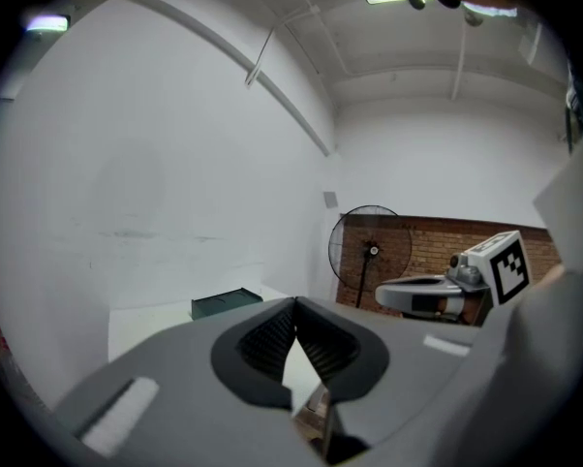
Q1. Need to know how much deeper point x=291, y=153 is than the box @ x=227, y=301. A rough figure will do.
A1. Roughly 580 millimeters

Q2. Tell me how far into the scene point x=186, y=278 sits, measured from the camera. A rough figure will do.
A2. Roughly 536 millimeters

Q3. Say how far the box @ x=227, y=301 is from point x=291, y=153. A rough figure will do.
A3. Roughly 1110 millimeters

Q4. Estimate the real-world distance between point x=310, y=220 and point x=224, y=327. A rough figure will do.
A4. Roughly 1398 millimeters

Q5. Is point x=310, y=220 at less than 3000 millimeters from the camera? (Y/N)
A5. Y

